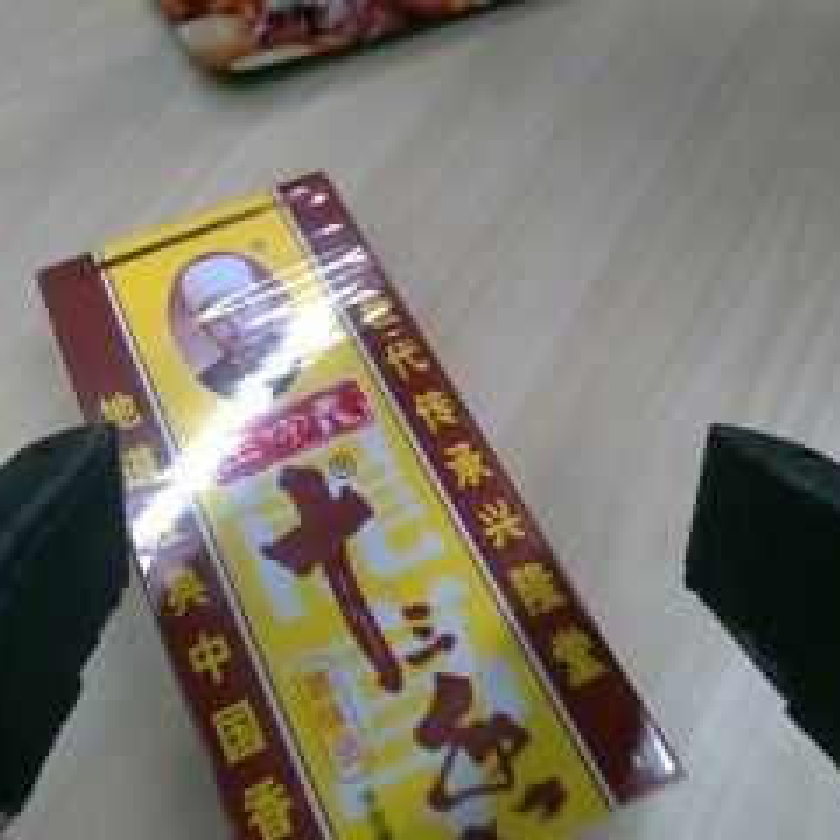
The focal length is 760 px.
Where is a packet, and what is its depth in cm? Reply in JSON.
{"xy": [418, 708], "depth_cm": 10.4}
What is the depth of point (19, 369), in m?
0.157
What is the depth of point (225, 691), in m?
0.106
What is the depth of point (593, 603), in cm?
13.5
